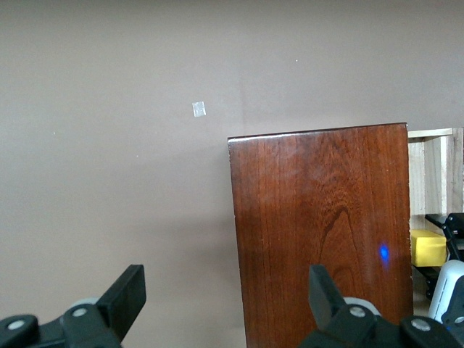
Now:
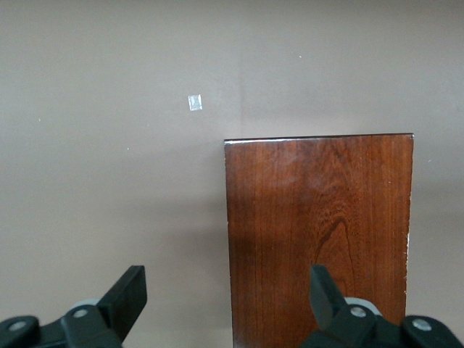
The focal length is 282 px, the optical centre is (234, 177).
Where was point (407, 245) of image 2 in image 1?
[409, 230]
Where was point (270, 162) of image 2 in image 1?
[272, 156]
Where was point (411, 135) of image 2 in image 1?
[405, 124]
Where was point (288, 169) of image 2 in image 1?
[289, 162]
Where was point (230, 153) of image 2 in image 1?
[233, 150]
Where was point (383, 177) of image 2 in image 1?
[381, 165]
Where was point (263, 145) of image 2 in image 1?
[264, 141]
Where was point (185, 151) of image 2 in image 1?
[192, 155]
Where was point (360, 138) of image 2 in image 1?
[356, 130]
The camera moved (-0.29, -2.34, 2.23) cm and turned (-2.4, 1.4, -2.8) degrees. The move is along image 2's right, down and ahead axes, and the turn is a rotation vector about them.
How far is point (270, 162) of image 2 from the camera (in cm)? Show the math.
Same point in image 1: (272, 156)
Lens distortion: small
Without the rotation = (272, 156) rotated by (2.4, -1.4, 2.8) degrees = (266, 146)
Disparity in y = 146 − 162 = -16 px
Pixels from centre = 146 − 177 = -31 px
Depth = (focal length × move down − pixels from centre × move ahead) / disparity = (282 × (-2.34) − (-31) × 2.23) / (-16) = (-659.88 − (-69.13)) / (-16) = -590.75 / (-16) = 36.9 cm
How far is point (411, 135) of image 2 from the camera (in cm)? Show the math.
Same point in image 1: (405, 124)
Lens distortion: small
Without the rotation = (405, 124) rotated by (2.4, -1.4, 2.8) degrees = (400, 121)
Disparity in y = 121 − 135 = -14 px
Pixels from centre = 121 − 177 = -56 px
Depth = (focal length × move down − pixels from centre × move ahead) / disparity = (282 × (-2.34) − (-56) × 2.23) / (-14) = (-659.88 − (-124.88)) / (-14) = -535 / (-14) = 38.2 cm
